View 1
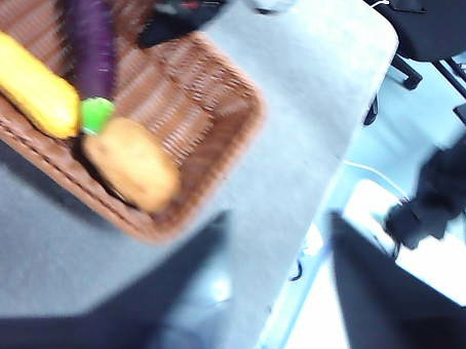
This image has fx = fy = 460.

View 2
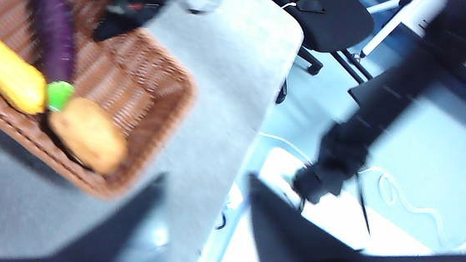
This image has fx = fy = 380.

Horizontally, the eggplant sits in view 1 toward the left.
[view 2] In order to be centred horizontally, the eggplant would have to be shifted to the right.
